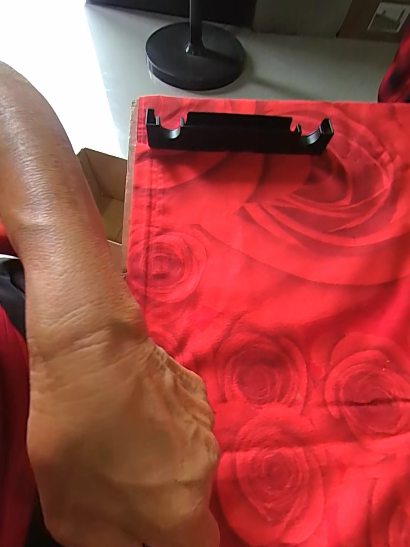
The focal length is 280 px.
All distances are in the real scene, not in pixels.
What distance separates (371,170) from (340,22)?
1439 millimetres

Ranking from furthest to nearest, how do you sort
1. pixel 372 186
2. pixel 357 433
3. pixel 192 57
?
1. pixel 192 57
2. pixel 372 186
3. pixel 357 433

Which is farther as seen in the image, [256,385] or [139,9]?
[139,9]

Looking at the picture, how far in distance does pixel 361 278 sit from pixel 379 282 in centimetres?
1.8

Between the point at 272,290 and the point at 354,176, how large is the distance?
0.17 metres

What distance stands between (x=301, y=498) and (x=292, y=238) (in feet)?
0.68

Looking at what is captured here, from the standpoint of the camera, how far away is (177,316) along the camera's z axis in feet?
0.78

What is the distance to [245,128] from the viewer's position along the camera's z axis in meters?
0.30

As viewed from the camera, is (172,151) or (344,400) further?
(172,151)

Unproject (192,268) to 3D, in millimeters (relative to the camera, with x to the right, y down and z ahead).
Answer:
(-11, -5, 257)

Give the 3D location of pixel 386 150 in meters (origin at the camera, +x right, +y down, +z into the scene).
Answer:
(0.212, -0.144, 0.329)

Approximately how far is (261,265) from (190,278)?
67 mm

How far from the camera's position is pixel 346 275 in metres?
0.26

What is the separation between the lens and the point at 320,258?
0.27 m

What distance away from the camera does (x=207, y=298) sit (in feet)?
0.80

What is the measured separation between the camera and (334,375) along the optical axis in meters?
0.23

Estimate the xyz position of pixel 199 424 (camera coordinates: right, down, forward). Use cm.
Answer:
(-0.3, 7.4, 14.0)

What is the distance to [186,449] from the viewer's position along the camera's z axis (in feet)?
0.42

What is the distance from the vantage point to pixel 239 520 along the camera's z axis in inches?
7.45

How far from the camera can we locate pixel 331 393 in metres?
0.22

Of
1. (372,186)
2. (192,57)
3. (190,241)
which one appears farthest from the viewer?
(192,57)

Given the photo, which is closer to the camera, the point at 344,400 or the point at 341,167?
the point at 344,400

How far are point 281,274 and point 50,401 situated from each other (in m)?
0.20
